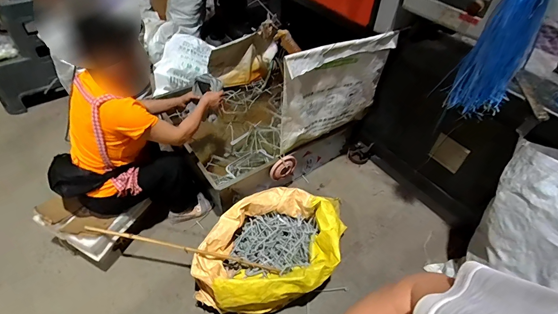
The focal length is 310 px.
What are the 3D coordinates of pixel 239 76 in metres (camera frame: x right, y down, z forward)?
(-0.286, -0.580, 2.208)

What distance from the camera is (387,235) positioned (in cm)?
164.7

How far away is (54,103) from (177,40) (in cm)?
104.2

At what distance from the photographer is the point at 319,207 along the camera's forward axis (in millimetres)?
1456

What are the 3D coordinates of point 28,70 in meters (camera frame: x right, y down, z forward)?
(-1.712, -0.595, 2.122)

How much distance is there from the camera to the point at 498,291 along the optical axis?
25.6 cm

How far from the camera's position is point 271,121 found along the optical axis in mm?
2005

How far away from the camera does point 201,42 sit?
2.626 meters

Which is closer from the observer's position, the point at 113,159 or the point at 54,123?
the point at 113,159

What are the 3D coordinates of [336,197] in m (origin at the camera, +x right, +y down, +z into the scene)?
(0.346, 0.241, 1.822)

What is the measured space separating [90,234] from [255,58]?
1.558 m

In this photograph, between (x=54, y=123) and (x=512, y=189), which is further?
(x=54, y=123)

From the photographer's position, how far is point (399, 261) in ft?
5.194

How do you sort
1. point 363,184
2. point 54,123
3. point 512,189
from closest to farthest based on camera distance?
1. point 512,189
2. point 363,184
3. point 54,123

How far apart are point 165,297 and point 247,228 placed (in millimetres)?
468

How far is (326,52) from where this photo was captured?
4.234 ft

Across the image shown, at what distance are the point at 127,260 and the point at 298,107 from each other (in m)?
1.105

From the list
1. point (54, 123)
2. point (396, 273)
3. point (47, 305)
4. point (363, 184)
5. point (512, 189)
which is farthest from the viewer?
point (54, 123)

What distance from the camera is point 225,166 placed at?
5.831ft

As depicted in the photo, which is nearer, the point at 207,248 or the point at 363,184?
the point at 207,248

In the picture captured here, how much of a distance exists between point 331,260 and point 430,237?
583 millimetres

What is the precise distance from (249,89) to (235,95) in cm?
17.9

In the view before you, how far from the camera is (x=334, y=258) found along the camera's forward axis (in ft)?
4.334
